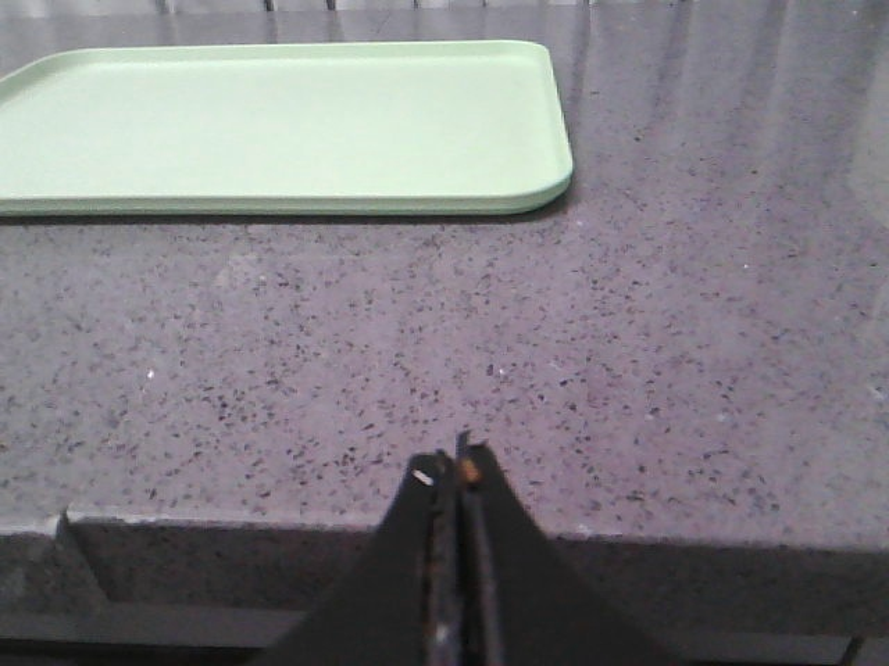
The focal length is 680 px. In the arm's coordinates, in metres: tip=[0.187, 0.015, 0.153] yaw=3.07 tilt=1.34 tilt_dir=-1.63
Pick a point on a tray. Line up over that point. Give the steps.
Tray: at (384, 128)
Going straight down, the gripper lands at: (473, 662)
Gap right in the picture ≈ -0.038 m
Gap up in the picture ≈ 0.312 m
Picture right, in the arm's axes = (cos(yaw), sin(yaw)) = (cos(3.07), sin(3.07)) = (-0.997, 0.072)
Picture up, in the arm's axes = (-sin(yaw), cos(yaw)) = (-0.072, -0.997)
Move = gap right × picture right + gap up × picture up = -0.038 × (-0.997, 0.072) + 0.312 × (-0.072, -0.997) = (0.015, -0.314) m
Target = tip + move = (0.187, 0.015) + (0.015, -0.314) = (0.202, -0.299) m
Length of the move = √(0.015² + (-0.314)²) = 0.314 m
Lined up before moving (within 0.02 m)? 0.314 ≥ 0.02, so no
